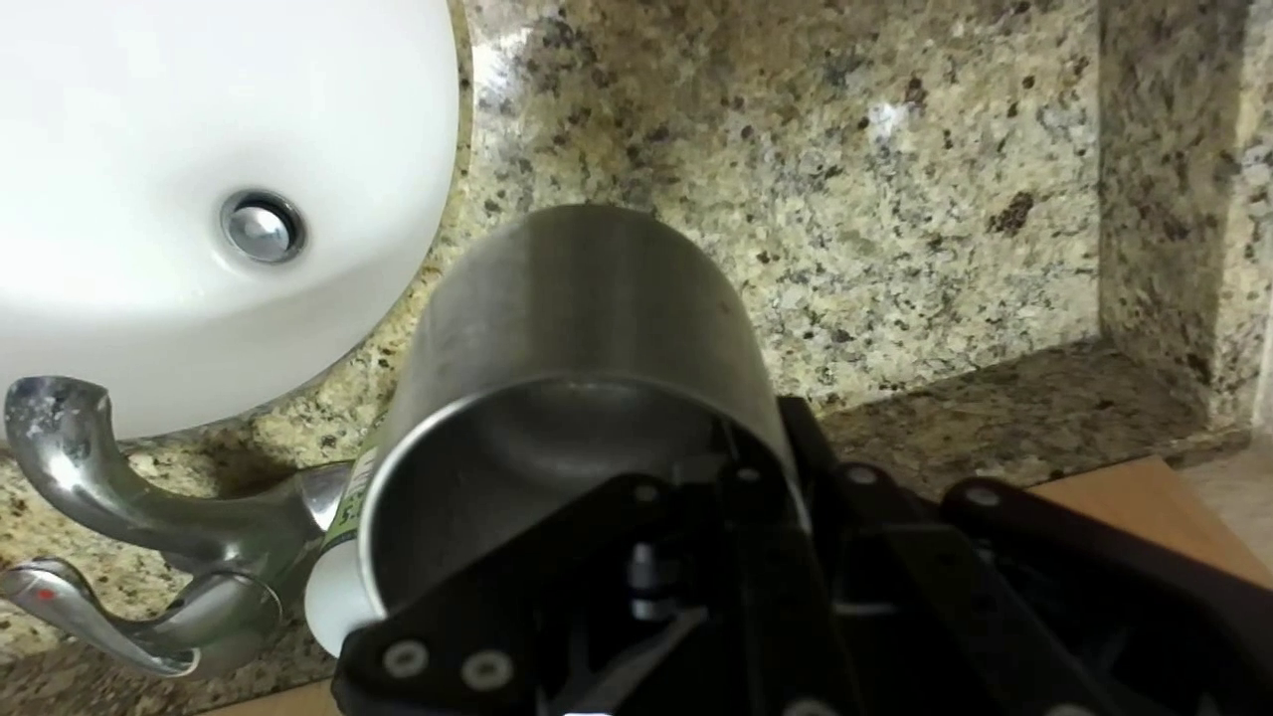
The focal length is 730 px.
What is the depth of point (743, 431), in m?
0.135
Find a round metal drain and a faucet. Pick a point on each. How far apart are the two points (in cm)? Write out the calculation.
Round metal drain: at (263, 227), depth ≈ 33.0 cm
Faucet: at (245, 540), depth ≈ 35.1 cm
Gap across the image ≈ 14.8 cm
Depth gap = 35.1 - 33.0 = 2.1 cm
Straight-line distance = √(gap across the image² + depth gap²) = √(14.8² + 2.1²) = 14.9 cm
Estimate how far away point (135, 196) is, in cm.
31.8
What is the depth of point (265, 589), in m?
0.352
